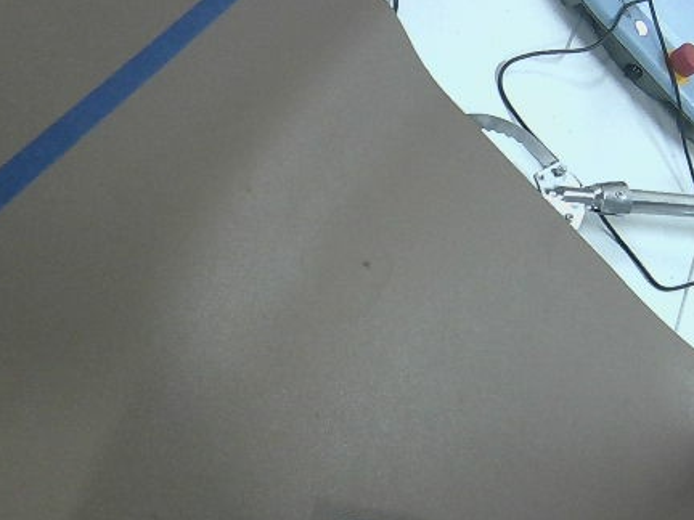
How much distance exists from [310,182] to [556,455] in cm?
16.8

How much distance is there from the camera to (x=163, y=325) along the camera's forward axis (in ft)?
0.85

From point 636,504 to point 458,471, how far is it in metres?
0.11

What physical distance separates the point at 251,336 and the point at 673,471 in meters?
0.24

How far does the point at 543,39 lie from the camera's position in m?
0.65

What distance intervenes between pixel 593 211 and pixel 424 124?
0.26 meters

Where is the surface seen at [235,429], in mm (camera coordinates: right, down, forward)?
(-39, 60, 260)

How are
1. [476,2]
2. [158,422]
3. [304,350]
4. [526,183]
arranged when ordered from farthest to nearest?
[476,2] → [526,183] → [304,350] → [158,422]

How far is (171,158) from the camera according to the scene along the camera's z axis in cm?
28.4

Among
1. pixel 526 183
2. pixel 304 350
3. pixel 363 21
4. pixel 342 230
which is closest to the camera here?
pixel 304 350

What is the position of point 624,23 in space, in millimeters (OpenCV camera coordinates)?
(245, -210, 676)

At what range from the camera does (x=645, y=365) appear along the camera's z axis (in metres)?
0.40

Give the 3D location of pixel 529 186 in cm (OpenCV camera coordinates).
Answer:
(9.6, -3.9, 40.1)

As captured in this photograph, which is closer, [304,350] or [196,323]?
[196,323]

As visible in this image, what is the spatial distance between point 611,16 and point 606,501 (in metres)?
0.47

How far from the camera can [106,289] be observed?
252mm

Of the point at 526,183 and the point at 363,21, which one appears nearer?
the point at 363,21

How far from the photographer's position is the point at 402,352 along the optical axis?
314 mm

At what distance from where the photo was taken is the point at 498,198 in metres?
0.38

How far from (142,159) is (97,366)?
0.08 metres

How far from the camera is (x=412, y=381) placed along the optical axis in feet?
1.02

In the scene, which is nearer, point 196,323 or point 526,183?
point 196,323

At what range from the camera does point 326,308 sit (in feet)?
0.98
